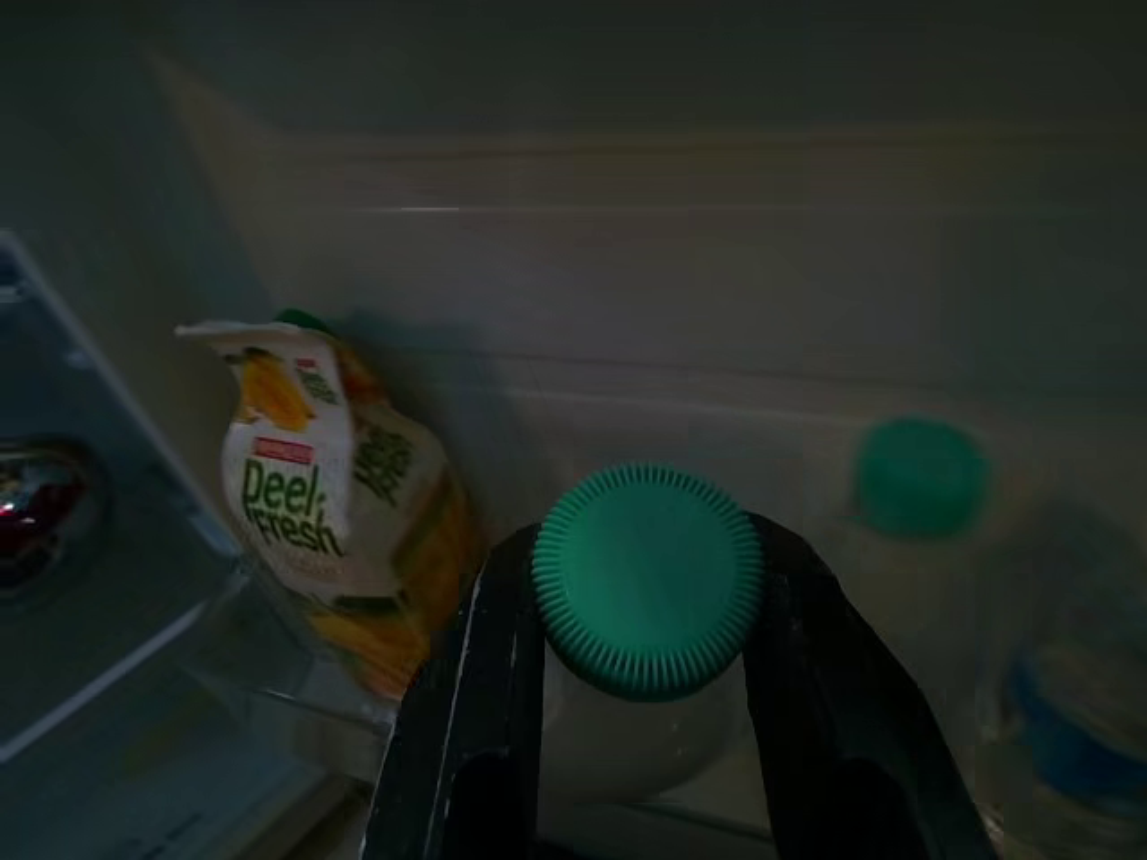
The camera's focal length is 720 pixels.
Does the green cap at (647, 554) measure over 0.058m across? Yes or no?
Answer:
no
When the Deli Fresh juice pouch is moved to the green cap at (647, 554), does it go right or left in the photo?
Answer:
right
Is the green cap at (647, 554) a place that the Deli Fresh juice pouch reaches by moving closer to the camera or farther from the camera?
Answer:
closer
